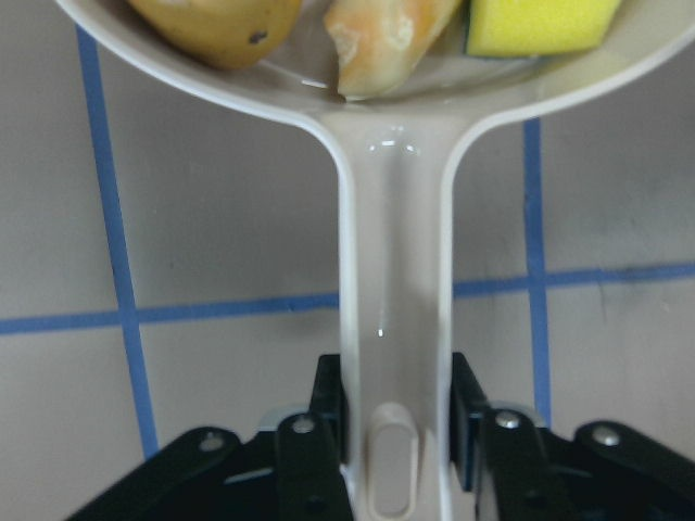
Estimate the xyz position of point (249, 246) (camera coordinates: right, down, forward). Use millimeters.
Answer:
(-61, -7, 291)

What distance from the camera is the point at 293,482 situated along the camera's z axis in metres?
0.09

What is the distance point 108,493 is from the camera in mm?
89

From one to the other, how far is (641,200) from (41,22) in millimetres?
347

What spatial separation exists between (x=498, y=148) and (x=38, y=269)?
0.27 meters

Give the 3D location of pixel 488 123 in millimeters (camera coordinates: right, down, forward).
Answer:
(37, -38, 142)

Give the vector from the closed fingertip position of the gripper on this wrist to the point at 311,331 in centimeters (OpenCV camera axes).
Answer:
(-3.8, 0.4, 13.9)

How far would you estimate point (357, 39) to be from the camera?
0.562 ft

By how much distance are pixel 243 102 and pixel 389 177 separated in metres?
0.05

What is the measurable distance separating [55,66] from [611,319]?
1.137 feet

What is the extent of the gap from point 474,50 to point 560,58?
3.0 cm

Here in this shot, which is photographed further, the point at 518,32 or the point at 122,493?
the point at 518,32

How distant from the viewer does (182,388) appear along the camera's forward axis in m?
0.30

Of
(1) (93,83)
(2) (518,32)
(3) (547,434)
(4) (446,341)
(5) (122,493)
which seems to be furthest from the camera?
(1) (93,83)

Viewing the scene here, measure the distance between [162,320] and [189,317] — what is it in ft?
0.05

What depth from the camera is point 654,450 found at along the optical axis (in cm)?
9.9

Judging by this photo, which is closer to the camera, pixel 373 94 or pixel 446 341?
pixel 446 341

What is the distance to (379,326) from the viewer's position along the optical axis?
147 millimetres

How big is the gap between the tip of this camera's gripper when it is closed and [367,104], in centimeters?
9.5

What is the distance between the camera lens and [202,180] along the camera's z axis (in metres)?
0.28

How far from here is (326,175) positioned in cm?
28.6

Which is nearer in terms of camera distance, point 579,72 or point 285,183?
point 579,72

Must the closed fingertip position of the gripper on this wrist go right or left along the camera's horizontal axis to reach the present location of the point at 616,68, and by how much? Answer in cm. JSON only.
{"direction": "right", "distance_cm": 6.4}

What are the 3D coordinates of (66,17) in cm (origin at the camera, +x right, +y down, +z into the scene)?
(-15.6, -13.0, 27.2)

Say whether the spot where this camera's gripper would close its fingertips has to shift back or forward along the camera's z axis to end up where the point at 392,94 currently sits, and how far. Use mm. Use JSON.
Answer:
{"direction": "forward", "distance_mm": 27}

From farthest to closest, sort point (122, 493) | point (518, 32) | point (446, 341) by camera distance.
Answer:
1. point (518, 32)
2. point (446, 341)
3. point (122, 493)

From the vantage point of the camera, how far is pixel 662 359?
305 mm
